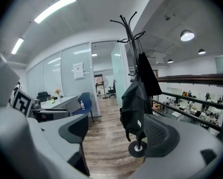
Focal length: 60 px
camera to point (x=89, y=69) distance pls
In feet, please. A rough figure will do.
Close to 5 ft.

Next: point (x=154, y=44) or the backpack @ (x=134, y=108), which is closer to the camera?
Going with the backpack @ (x=134, y=108).

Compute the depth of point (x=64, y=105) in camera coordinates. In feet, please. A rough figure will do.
It's about 3 ft away.

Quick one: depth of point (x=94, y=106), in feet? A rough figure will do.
It's 6 ft away.

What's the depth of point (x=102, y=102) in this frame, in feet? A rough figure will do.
It's 10 ft away.

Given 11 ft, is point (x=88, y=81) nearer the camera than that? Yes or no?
Yes

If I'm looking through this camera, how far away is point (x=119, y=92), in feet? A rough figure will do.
The camera is 7 ft from point (x=119, y=92).

